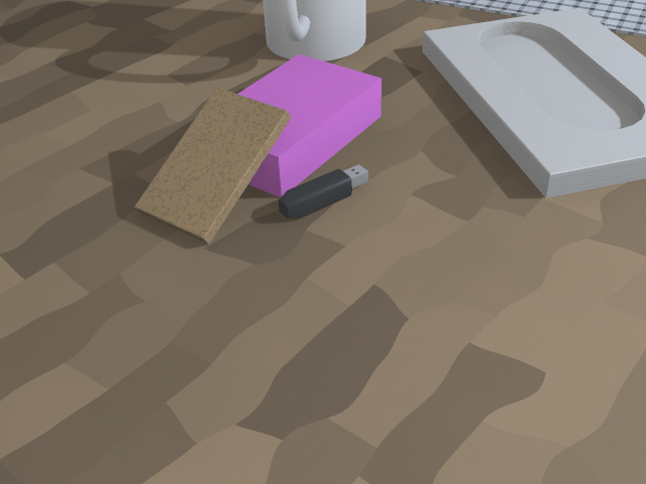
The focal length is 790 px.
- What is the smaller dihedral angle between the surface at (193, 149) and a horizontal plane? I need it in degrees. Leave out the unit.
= 27
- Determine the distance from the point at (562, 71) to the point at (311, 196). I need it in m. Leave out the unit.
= 0.200
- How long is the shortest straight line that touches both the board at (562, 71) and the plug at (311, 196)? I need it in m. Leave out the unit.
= 0.080
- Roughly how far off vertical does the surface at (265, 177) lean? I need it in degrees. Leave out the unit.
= 0
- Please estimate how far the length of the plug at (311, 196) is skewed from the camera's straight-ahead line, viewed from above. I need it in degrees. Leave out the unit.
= 56
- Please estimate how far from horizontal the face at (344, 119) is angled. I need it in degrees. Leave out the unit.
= 90
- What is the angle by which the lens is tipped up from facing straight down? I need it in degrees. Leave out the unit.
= 51
